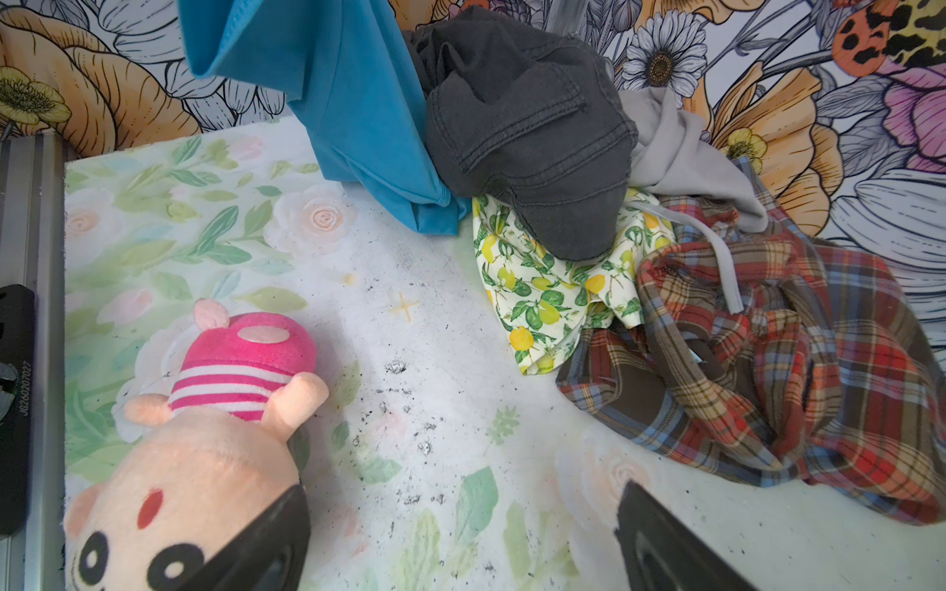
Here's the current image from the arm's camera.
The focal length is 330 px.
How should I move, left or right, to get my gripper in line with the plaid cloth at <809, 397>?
right

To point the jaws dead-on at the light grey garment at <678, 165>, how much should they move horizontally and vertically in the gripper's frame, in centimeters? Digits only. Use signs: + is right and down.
21.2, -6.3

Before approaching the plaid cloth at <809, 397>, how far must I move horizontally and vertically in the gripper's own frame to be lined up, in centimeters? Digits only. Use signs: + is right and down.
26.6, 7.9

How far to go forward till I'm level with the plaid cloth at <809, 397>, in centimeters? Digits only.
13.3

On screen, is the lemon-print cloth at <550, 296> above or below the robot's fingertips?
above

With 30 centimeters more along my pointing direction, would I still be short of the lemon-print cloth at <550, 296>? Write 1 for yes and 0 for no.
0

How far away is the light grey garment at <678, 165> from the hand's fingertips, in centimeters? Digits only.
35.8

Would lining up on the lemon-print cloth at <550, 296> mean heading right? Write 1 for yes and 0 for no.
1

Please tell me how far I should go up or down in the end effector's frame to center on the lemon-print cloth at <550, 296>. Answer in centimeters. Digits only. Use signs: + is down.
5.0

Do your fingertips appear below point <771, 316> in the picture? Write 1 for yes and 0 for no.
1

